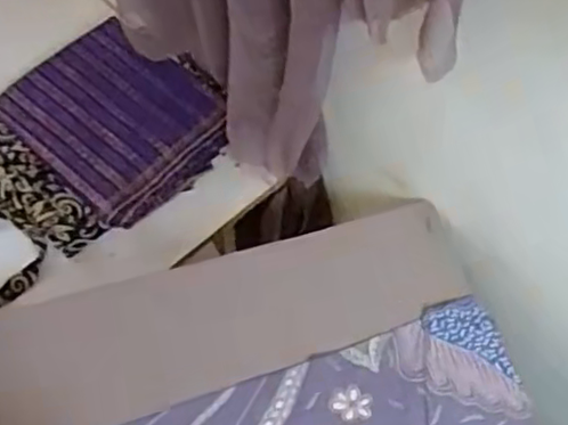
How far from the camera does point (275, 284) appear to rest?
74.5 cm

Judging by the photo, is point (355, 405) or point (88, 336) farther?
point (88, 336)

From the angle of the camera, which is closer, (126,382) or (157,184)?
(126,382)

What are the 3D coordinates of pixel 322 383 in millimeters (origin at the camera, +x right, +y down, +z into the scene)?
(34, 153, 651)

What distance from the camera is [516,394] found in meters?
0.657

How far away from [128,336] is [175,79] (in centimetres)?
34.2

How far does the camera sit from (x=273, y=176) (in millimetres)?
890

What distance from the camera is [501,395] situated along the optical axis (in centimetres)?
65.4

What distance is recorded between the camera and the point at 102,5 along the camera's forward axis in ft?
3.695

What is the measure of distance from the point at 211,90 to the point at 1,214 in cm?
28.8

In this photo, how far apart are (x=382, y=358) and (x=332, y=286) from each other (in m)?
0.111

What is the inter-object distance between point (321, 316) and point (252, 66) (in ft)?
0.890

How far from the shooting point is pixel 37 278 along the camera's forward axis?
82.4 cm

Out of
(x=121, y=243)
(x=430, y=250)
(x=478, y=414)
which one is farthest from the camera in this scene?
(x=121, y=243)

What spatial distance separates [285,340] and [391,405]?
0.547 feet

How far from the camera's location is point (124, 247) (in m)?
0.852

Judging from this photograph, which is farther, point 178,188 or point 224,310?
point 178,188

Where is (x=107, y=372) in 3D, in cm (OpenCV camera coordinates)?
(-18.4, 16.7, 76.5)

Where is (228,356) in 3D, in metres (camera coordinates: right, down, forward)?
(-0.059, 0.153, 0.780)

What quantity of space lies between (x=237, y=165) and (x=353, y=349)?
0.317 m

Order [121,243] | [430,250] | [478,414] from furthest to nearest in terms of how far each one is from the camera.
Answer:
[121,243] → [430,250] → [478,414]

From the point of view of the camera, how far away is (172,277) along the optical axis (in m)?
0.725

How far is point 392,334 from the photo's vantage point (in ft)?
2.238
